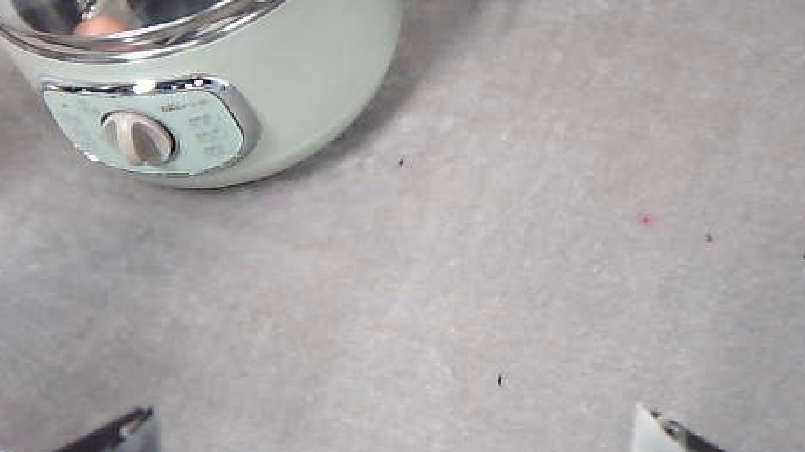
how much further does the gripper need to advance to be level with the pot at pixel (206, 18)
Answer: Around 30.6 centimetres forward.
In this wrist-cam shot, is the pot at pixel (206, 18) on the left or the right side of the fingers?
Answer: That's left.
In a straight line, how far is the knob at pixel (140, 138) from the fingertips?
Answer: I'd put it at 35.2 centimetres.
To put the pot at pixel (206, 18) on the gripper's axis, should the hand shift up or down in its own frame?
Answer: It's up.
